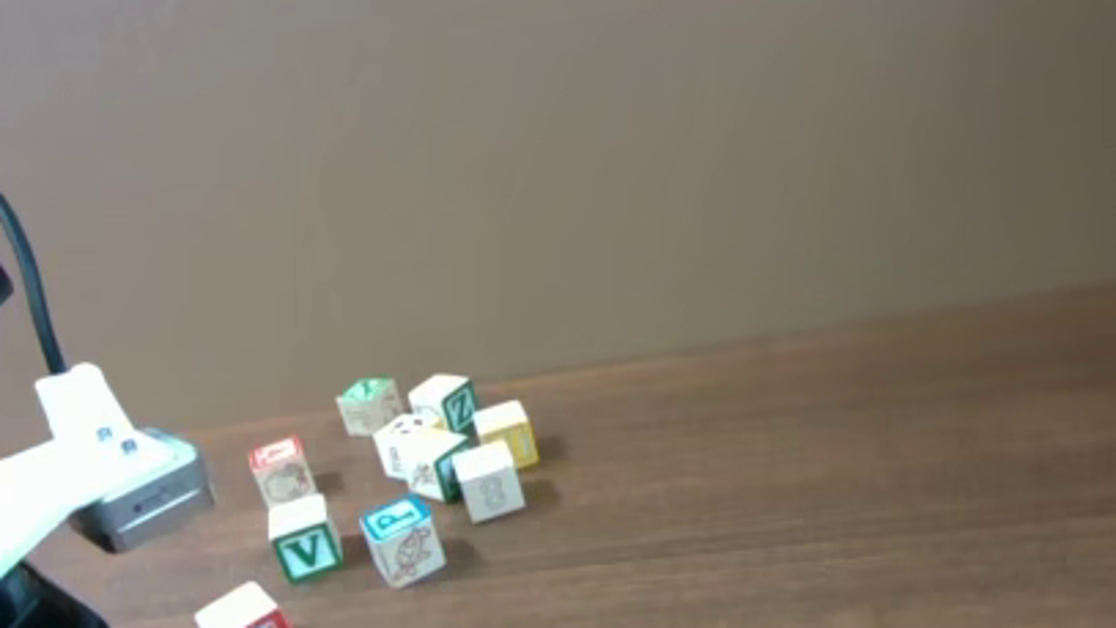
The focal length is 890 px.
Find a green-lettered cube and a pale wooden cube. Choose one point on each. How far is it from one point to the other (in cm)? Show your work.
Green-lettered cube: pixel (302, 530), depth ≈ 45.4 cm
Pale wooden cube: pixel (398, 533), depth ≈ 43.1 cm
Offset in the image plane ≈ 5.5 cm
Depth offset = 45.4 - 43.1 = 2.3 cm
Total distance = sqrt(offset in the image plane^2 + depth offset^2) = sqrt(5.5^2 + 2.3^2) = 6.0 cm
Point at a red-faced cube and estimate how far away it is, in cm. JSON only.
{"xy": [239, 621], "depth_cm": 38.2}
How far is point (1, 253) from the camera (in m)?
0.623
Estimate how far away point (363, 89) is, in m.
0.566
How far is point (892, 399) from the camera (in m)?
0.519
